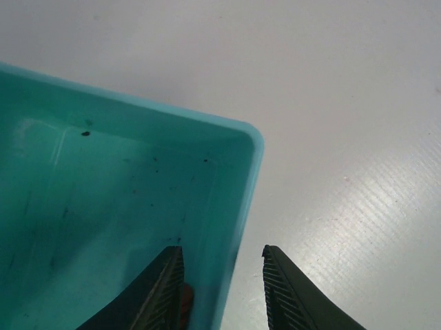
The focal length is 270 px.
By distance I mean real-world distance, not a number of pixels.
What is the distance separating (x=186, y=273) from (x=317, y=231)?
81mm

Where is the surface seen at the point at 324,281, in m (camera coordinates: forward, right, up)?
(0.163, 0.064, -0.069)

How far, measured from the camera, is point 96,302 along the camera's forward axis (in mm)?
151

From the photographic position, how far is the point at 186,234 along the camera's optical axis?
153 millimetres

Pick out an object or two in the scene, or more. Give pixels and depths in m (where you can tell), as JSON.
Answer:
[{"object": "large spring", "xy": [183, 303]}, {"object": "teal bin", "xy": [138, 113], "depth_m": 0.102}]

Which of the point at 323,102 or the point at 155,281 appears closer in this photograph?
the point at 155,281

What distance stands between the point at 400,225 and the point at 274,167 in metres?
0.09

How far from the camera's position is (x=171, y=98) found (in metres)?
0.16

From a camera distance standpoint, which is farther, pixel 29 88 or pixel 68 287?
pixel 68 287

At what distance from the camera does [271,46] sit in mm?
164

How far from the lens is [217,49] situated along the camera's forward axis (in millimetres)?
161

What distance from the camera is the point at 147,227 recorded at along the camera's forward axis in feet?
0.50

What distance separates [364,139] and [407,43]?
6.9 cm

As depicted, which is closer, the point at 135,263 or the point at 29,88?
the point at 29,88

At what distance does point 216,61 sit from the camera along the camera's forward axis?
161 millimetres

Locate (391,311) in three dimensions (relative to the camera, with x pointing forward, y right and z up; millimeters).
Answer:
(167, 107, -89)

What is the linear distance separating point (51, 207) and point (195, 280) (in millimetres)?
89

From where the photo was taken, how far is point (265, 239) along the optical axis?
0.527 ft
